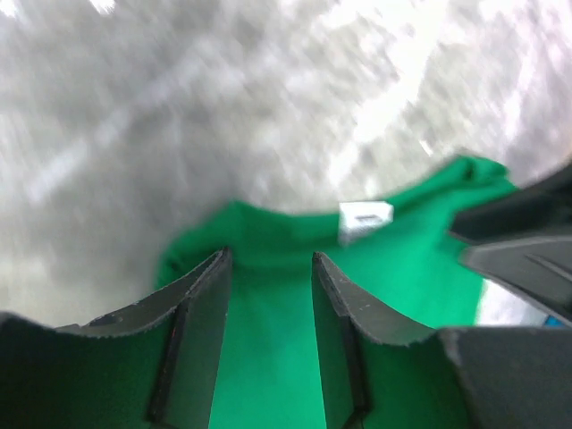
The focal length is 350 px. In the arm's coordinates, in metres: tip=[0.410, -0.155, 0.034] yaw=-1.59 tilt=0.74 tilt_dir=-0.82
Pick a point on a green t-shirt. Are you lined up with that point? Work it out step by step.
Green t-shirt: pixel (406, 264)
Going straight down, the gripper lands at: (254, 245)
Offset right in the picture ≈ 0.103 m
Offset up in the picture ≈ -0.038 m
Picture right, in the arm's axes = (cos(yaw), sin(yaw)) = (cos(-1.59), sin(-1.59)) = (-0.019, -1.000)
Picture up, in the arm's axes = (-sin(yaw), cos(yaw)) = (1.000, -0.019)
Move = offset right × picture right + offset up × picture up = 0.103 × (-0.019, -1.000) + (-0.038) × (1.000, -0.019) = (-0.040, -0.102) m
Goal = tip + move = (0.410, -0.155) + (-0.040, -0.102) = (0.370, -0.257) m
Distance to move = √((-0.040)² + (-0.102)²) = 0.110 m
Lined up (within 0.02 m)? 0.110 ≥ 0.02, so no
